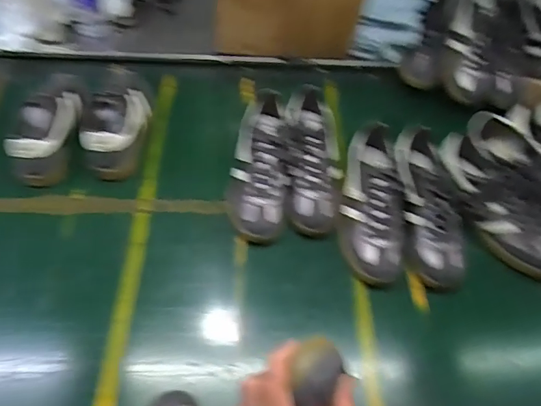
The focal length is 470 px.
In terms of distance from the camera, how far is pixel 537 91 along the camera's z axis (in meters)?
0.91

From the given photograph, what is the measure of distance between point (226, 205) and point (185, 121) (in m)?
0.21

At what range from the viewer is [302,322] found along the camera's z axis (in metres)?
0.74

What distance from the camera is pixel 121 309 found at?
682 millimetres

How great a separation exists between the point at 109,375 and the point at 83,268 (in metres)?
0.18

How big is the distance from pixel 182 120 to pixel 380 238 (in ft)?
1.46

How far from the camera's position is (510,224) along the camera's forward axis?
2.507 feet

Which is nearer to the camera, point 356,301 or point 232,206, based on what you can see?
point 356,301

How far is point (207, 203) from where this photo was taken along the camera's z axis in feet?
2.65

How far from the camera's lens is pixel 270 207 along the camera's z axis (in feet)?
2.49

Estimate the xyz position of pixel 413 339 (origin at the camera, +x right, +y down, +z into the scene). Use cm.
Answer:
(34.4, 32.7, 111.8)

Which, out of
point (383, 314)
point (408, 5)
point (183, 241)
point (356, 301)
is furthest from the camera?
point (383, 314)

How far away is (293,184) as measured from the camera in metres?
0.79

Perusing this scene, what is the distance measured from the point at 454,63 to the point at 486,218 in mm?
349

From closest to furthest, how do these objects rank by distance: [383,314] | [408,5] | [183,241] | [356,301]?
[356,301] < [183,241] < [408,5] < [383,314]

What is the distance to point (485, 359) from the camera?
0.96m

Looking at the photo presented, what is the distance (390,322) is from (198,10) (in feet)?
2.95

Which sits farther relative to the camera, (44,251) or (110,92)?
(110,92)

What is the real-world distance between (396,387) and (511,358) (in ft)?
1.23

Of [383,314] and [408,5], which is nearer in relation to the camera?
[408,5]

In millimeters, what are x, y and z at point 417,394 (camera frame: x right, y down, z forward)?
(362, 473, 1151)

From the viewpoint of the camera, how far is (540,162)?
79.2 centimetres

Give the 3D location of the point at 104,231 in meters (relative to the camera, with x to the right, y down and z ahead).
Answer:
(-0.273, 0.046, 0.765)
